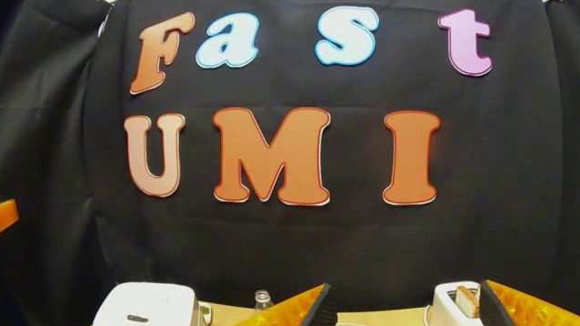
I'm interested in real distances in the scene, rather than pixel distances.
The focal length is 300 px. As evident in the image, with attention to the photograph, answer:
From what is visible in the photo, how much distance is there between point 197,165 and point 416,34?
2.768ft

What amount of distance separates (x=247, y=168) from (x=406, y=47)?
0.649m

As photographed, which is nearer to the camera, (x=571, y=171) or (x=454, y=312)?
(x=454, y=312)

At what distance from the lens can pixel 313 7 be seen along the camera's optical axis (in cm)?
84.7

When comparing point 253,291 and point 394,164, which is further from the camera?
point 253,291

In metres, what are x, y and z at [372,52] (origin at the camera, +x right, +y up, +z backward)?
(0.231, 0.388, -0.815)

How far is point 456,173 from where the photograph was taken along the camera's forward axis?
0.771 metres

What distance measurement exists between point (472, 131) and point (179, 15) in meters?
1.175

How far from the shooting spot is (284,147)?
0.859 m

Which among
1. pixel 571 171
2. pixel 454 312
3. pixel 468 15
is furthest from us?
pixel 468 15

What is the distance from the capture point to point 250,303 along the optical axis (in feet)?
2.992

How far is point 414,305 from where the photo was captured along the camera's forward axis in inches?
31.66

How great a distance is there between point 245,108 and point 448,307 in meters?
0.804

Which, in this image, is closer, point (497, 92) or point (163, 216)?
point (497, 92)

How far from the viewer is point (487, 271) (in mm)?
748

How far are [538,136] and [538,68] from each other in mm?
299

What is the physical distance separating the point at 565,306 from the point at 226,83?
4.602 feet

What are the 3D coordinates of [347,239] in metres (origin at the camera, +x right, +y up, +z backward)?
(0.162, -0.262, -0.841)

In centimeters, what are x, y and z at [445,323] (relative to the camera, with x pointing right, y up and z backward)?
(29.0, -40.2, -47.1)

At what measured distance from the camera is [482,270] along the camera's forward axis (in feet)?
2.467

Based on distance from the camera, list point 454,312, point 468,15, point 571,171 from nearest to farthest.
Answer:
point 454,312 < point 571,171 < point 468,15

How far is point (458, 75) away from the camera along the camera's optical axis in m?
0.762

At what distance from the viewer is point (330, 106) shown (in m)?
0.838
